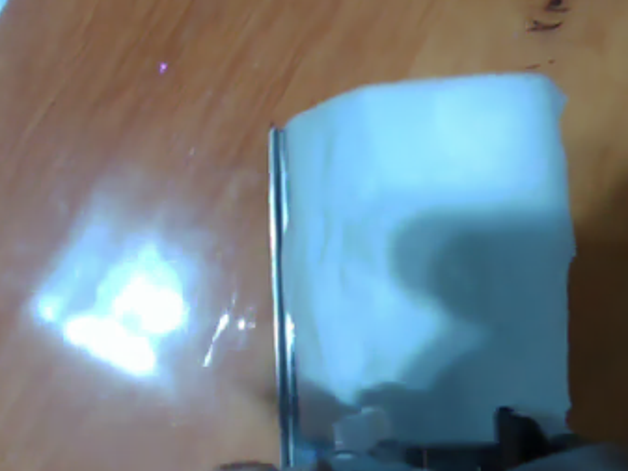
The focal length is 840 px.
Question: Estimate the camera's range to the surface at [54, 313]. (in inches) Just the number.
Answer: 13.9

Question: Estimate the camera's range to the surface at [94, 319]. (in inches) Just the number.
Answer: 14.0

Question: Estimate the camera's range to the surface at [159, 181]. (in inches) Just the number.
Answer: 14.2

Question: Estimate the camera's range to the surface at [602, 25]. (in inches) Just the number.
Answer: 14.9

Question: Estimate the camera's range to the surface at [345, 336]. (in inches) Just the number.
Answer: 10.3

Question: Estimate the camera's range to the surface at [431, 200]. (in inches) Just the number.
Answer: 10.1

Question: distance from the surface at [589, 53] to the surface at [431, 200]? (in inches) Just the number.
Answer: 6.4

